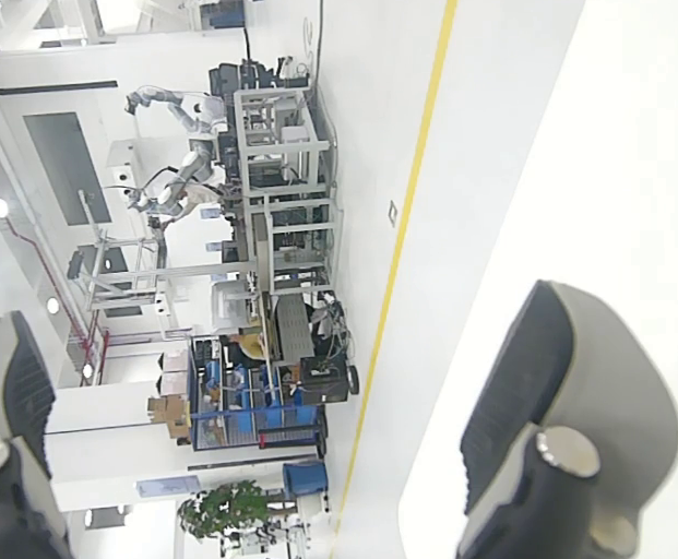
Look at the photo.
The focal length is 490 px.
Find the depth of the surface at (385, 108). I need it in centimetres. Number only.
283.2
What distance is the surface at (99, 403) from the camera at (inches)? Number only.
222.4
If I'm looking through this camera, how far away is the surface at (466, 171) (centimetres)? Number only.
201.5
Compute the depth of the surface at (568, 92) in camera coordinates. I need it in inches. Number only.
13.4
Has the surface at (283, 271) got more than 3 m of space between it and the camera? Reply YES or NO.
YES
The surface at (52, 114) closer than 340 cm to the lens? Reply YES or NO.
NO
